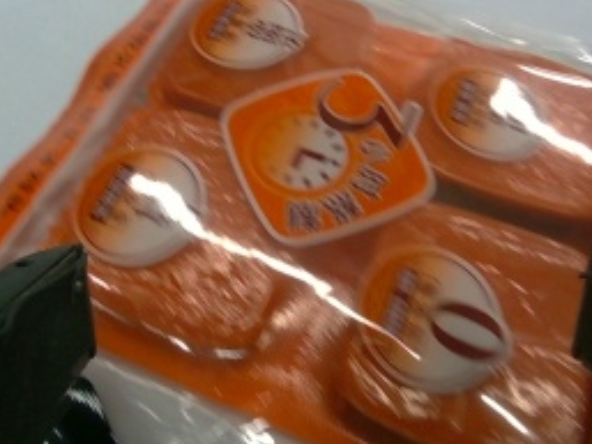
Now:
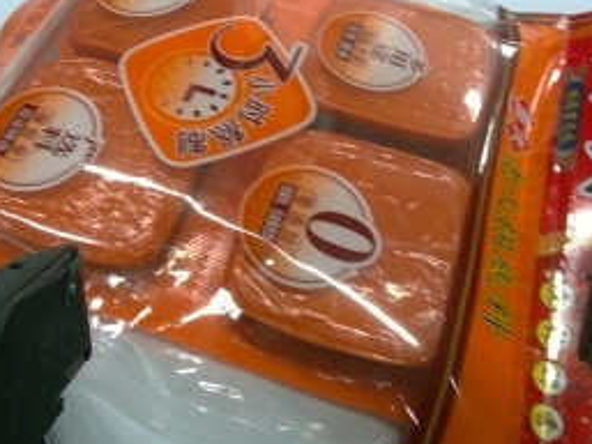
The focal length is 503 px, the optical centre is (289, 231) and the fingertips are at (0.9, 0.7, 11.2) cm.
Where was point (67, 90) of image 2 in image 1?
[167, 150]
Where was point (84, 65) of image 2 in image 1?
[182, 120]
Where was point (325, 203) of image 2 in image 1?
[449, 291]
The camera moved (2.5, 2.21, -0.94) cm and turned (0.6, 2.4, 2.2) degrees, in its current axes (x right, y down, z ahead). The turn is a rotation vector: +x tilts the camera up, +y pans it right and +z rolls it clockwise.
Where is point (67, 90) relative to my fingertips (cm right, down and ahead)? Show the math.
In image 1: (167, 150)
Lens distortion: small
Without the rotation = (167, 150) rotated by (-0.6, -2.4, -2.2) degrees = (142, 160)
Disparity in x = 142 - 67 = 75 px
Pixels from centre = 142 - 289 = -147 px
Depth = (focal length * move right - pixels from centre * move ahead) / disparity = (503 * 2.5 - (-147) * (-0.94)) / 75 = (1257.5 - 138.18) / 75 = 1119.32 / 75 = 14.9 cm
Right of the camera = (x - centre x) * depth / focal length = (67 - 289) * 14.9 / 503 = -6.6 cm
Down from the camera = (y - centre y) * depth / focal length = (90 - 231) * 14.9 / 503 = -4.2 cm
Offset = (right, down, depth) - fingertips = (-6.6, -4.2, 14.9) - (0.9, 0.7, 11.2) = (-7.5, -4.9, 3.7) cm
Is that point where the fingertips would close? no
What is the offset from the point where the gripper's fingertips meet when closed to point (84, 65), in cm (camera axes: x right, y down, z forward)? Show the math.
In image 1: (182, 120)
Lens distortion: small
Without the rotation = (182, 120) rotated by (-0.6, -2.4, -2.2) degrees = (156, 129)
Disparity in x = 156 - 84 = 72 px
Pixels from centre = 156 - 289 = -133 px
Depth = (focal length * move right - pixels from centre * move ahead) / disparity = (503 * 2.5 - (-133) * (-0.94)) / 72 = (1257.5 - 125.02) / 72 = 1132.48 / 72 = 15.7 cm
Right of the camera = (x - centre x) * depth / focal length = (84 - 289) * 15.7 / 503 = -6.4 cm
Down from the camera = (y - centre y) * depth / focal length = (65 - 231) * 15.7 / 503 = -5.2 cm
Offset = (right, down, depth) - fingertips = (-6.4, -5.2, 15.7) - (0.9, 0.7, 11.2) = (-7.3, -5.9, 4.5) cm
Is that point where the fingertips would close? no
